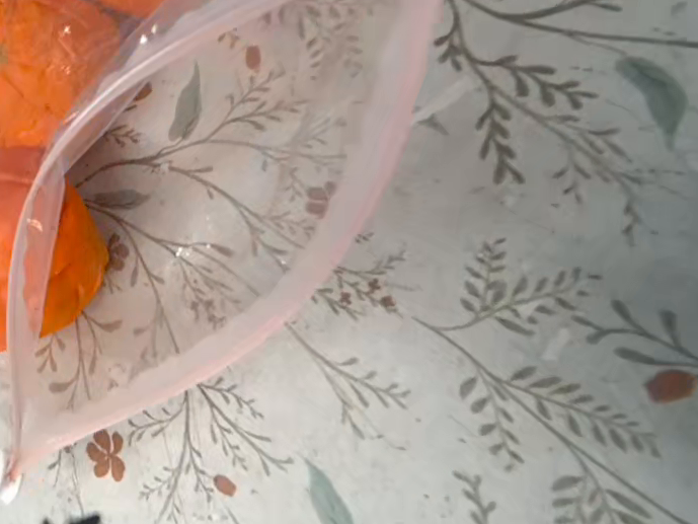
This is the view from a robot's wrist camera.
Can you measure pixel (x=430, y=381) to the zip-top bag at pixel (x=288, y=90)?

about 10.7 cm

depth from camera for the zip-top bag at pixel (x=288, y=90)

about 26.8 cm

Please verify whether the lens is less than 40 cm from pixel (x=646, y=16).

yep

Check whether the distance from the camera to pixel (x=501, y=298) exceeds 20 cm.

yep

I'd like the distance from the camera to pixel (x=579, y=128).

about 24.8 cm

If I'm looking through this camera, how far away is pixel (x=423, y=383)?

about 24.6 cm

